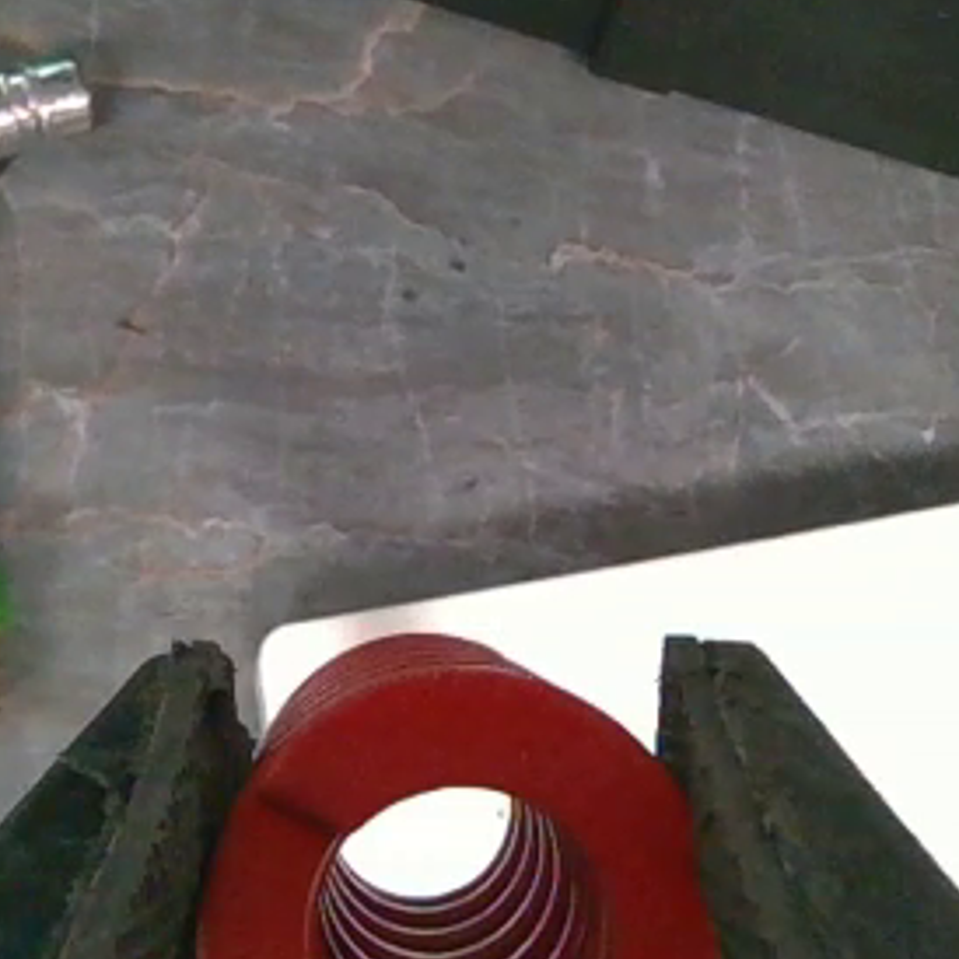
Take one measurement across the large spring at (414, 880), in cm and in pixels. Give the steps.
Actual span ≈ 2.9 cm
Edge pixels: (211, 880), (698, 880)
Span in the image = 698 - 211 = 487 px
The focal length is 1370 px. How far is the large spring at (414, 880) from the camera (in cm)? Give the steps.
Distance = focal length · actual span / span in the image = 1370 · 2.9 / 487 = 8.2 cm
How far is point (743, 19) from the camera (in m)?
0.233
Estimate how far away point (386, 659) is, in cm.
9.1
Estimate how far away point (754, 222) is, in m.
0.259
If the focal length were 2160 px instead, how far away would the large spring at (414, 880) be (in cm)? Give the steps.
Distance = focal length · actual span / span in the image = 2160 · 2.9 / 487 = 12.9 cm
